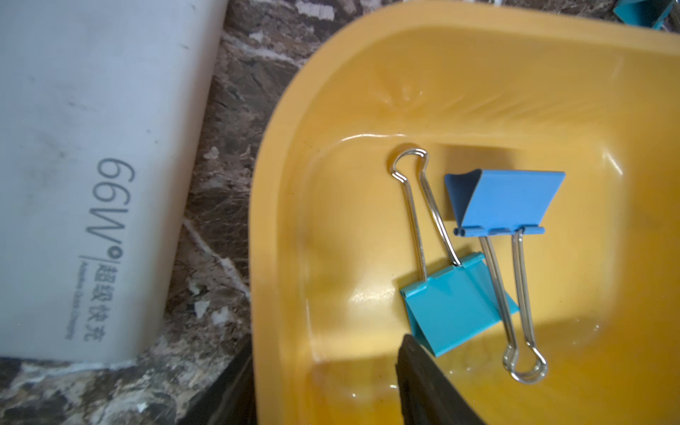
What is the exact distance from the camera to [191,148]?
0.092 m

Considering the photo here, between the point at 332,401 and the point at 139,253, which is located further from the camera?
the point at 332,401

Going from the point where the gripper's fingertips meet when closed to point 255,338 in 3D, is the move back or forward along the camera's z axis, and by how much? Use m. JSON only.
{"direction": "back", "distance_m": 0.037}

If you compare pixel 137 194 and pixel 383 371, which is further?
pixel 383 371

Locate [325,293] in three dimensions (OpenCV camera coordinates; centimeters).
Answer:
(-0.4, 3.9, 12.0)

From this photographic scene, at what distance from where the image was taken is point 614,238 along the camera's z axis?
0.513 feet

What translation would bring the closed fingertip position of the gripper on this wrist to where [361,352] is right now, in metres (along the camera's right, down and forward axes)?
(0.015, 0.020, 0.031)

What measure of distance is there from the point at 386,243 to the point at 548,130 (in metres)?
0.112

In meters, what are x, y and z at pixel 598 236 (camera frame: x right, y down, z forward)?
(0.173, 0.015, 0.155)

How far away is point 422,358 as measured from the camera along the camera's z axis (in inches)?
3.06

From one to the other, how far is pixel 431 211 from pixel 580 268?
11.6cm

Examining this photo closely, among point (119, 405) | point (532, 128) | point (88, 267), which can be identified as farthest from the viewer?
point (532, 128)

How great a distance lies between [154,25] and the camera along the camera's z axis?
0.250ft

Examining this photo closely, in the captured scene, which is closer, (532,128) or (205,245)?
(205,245)

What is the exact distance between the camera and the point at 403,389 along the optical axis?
0.087 meters

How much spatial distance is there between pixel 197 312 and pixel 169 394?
0.128ft

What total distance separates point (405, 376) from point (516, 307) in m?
0.090

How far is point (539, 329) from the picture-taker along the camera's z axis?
0.153 meters

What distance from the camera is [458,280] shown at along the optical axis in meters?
0.129

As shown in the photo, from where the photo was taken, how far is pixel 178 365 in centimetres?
11.2

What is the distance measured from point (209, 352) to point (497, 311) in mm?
148

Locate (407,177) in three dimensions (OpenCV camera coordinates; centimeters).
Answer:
(3.8, -1.6, 12.4)

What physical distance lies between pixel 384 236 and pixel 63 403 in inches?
6.30

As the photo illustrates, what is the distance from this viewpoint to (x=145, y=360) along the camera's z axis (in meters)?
0.109

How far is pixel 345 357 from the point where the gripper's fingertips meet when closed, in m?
0.037

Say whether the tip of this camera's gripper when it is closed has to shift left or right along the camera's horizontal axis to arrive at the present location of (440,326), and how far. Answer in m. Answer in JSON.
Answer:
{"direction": "right", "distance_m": 0.055}

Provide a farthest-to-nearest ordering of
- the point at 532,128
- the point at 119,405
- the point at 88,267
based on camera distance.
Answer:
the point at 532,128
the point at 119,405
the point at 88,267
